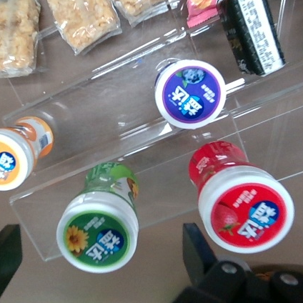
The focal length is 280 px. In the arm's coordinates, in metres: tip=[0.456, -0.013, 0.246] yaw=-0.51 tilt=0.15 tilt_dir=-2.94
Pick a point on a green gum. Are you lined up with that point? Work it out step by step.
Green gum: at (98, 226)
Going straight down, the gripper lands at: (112, 200)
Offset right in the image ≈ -0.009 m
Offset up in the image ≈ -0.015 m
Image right, in the arm's axes = (cos(yaw), sin(yaw)) = (cos(-0.51), sin(-0.51)) = (0.873, -0.488)
Image up, in the arm's axes = (-sin(yaw), cos(yaw)) = (0.488, 0.873)
Move = offset right × image right + offset up × image up = -0.009 × (0.873, -0.488) + (-0.015) × (0.488, 0.873) = (-0.015, -0.009) m
New position = tip + move = (0.456, -0.013) + (-0.015, -0.009) = (0.441, -0.022) m
Distance to move = √((-0.015)² + (-0.009)²) = 0.017 m
Lined up (within 0.02 m)? 0.017 < 0.02, so yes
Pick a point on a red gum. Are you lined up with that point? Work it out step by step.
Red gum: at (240, 199)
Going straight down, the gripper lands at: (112, 200)
Offset right in the image ≈ 0.080 m
Offset up in the image ≈ 0.006 m
Image right, in the arm's axes = (cos(yaw), sin(yaw)) = (cos(-0.51), sin(-0.51)) = (0.873, -0.488)
Image up, in the arm's axes = (-sin(yaw), cos(yaw)) = (0.488, 0.873)
Move = offset right × image right + offset up × image up = 0.080 × (0.873, -0.488) + 0.006 × (0.488, 0.873) = (0.073, -0.034) m
New position = tip + move = (0.456, -0.013) + (0.073, -0.034) = (0.529, -0.047) m
Distance to move = √(0.073² + (-0.034)²) = 0.081 m
Lined up (within 0.02 m)? 0.081 ≥ 0.02, so no
